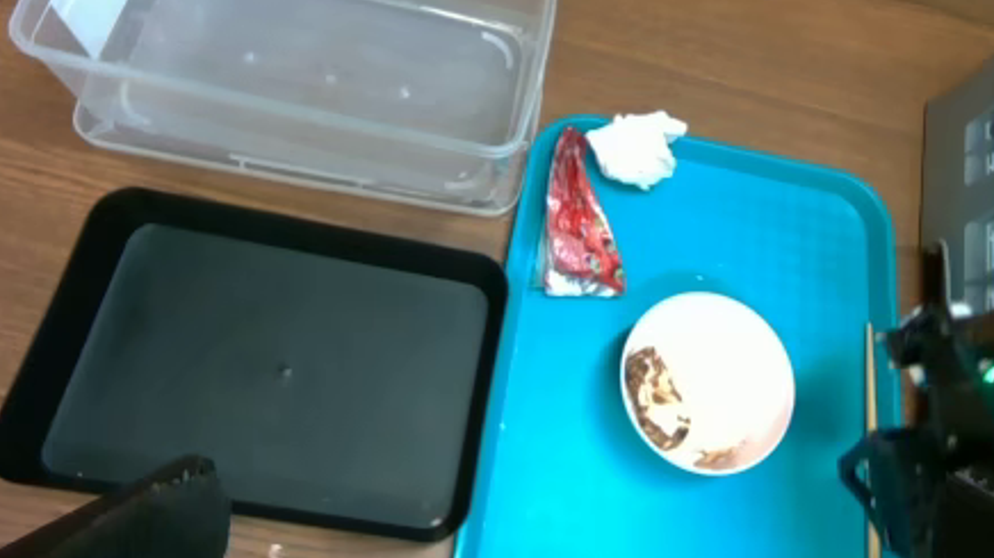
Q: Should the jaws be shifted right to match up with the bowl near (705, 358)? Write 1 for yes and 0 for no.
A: 1
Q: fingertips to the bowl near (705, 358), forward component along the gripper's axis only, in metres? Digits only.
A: 0.361
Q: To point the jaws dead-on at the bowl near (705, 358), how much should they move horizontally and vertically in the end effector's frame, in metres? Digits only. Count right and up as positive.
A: 0.086, -0.237
